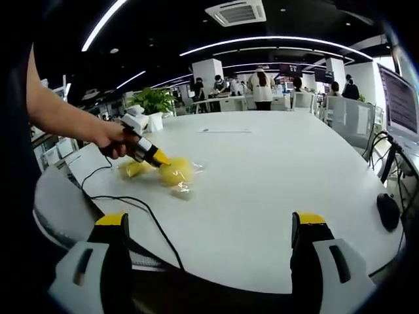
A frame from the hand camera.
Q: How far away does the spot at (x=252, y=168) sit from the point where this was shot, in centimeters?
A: 34.4 centimeters
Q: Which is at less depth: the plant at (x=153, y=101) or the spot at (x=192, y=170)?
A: The spot at (x=192, y=170)
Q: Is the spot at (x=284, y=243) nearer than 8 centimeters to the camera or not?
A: No
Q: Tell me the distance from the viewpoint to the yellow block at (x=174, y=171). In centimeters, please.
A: 31.2 centimeters
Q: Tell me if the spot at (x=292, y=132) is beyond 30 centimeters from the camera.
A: Yes
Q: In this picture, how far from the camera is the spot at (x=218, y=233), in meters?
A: 0.182 meters
